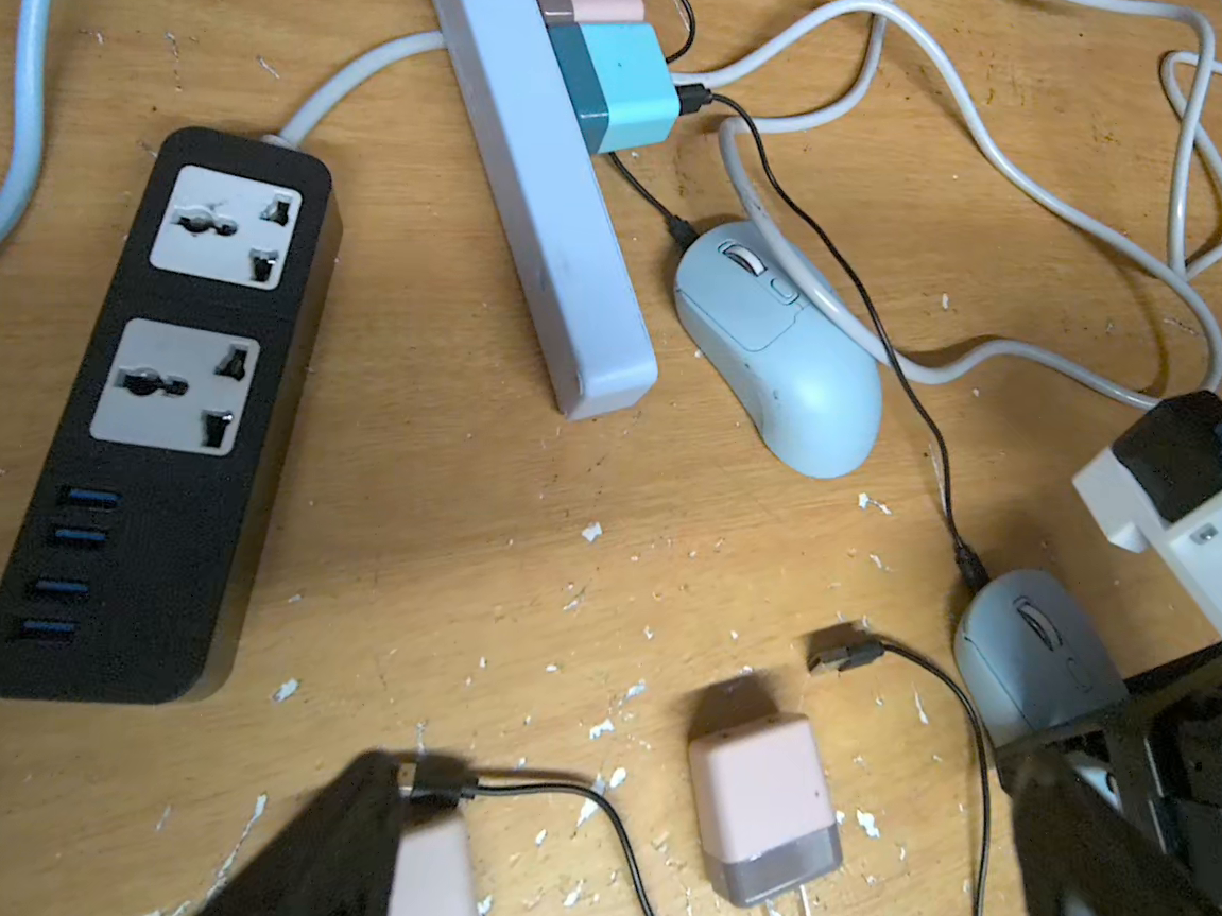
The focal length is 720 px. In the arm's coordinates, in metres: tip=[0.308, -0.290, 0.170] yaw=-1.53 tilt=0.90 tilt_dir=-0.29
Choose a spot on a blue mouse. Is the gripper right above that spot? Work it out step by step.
Blue mouse: pixel (797, 373)
Where the gripper would land: (508, 719)
Gap right in the picture ≈ 0.093 m
Gap up in the picture ≈ 0.112 m
Picture right, in the arm's axes = (cos(yaw), sin(yaw)) = (cos(-1.53), sin(-1.53)) = (0.041, -0.999)
Picture up, in the arm's axes = (-sin(yaw), cos(yaw)) = (0.999, 0.041)
Move = gap right * picture right + gap up * picture up = 0.093 * (0.041, -0.999) + 0.112 * (0.999, 0.041) = (0.116, -0.088) m
Goal = tip + move = (0.308, -0.290) + (0.116, -0.088) = (0.424, -0.378) m
Distance to move = sqrt(0.116^2 + (-0.088)^2) = 0.146 m
Lined up (within 0.02 m)? 0.146 >= 0.02, so no
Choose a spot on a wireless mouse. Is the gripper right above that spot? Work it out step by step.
Wireless mouse: pixel (1038, 669)
Where the gripper would land: (508, 719)
Gap right in the picture ≈ 0.196 m
Gap up in the picture ≈ 0.014 m
Picture right, in the arm's axes = (cos(yaw), sin(yaw)) = (cos(-1.53), sin(-1.53)) = (0.041, -0.999)
Picture up, in the arm's axes = (-sin(yaw), cos(yaw)) = (0.999, 0.041)
Move = gap right * picture right + gap up * picture up = 0.196 * (0.041, -0.999) + 0.014 * (0.999, 0.041) = (0.022, -0.195) m
Goal = tip + move = (0.308, -0.290) + (0.022, -0.195) = (0.330, -0.485) m
Distance to move = sqrt(0.022^2 + (-0.195)^2) = 0.196 m
Lined up (within 0.02 m)? 0.196 >= 0.02, so no
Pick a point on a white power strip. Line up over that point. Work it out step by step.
White power strip: pixel (564, 253)
Where the gripper would land: (508, 719)
Gap right in the picture ≈ 0.000 m
Gap up in the picture ≈ 0.135 m
Picture right, in the arm's axes = (cos(yaw), sin(yaw)) = (cos(-1.53), sin(-1.53)) = (0.041, -0.999)
Picture up, in the arm's axes = (-sin(yaw), cos(yaw)) = (0.999, 0.041)
Move = gap right * picture right + gap up * picture up = 0.000 * (0.041, -0.999) + 0.135 * (0.999, 0.041) = (0.135, 0.006) m
Goal = tip + move = (0.308, -0.290) + (0.135, 0.006) = (0.443, -0.284) m
Distance to move = sqrt(0.135^2 + 0.006^2) = 0.135 m
Lined up to begin with (within 0.02 m)? 0.135 >= 0.02, so no
